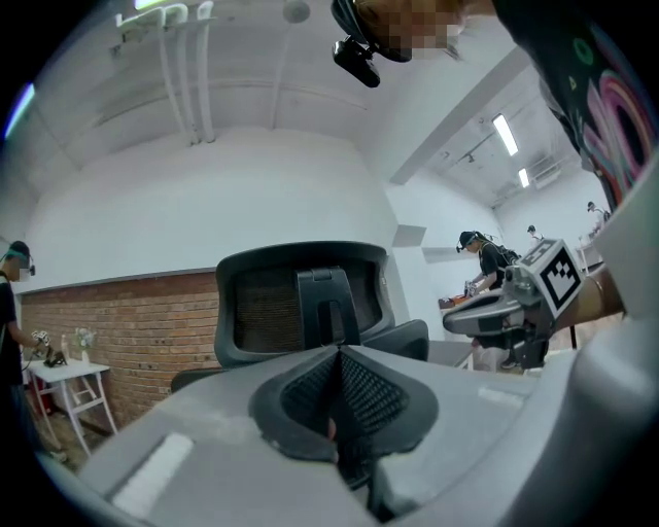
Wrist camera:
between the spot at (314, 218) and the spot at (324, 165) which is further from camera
I think the spot at (324, 165).
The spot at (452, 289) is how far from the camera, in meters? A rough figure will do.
1.7 m from the camera.
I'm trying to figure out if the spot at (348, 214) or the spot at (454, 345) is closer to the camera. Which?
That would be the spot at (454, 345).
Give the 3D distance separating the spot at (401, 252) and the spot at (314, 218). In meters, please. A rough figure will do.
About 0.8 m, straight-line.
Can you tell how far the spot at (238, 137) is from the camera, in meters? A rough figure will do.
1.2 m from the camera.
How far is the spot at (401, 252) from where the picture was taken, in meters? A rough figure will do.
About 1.4 m from the camera.
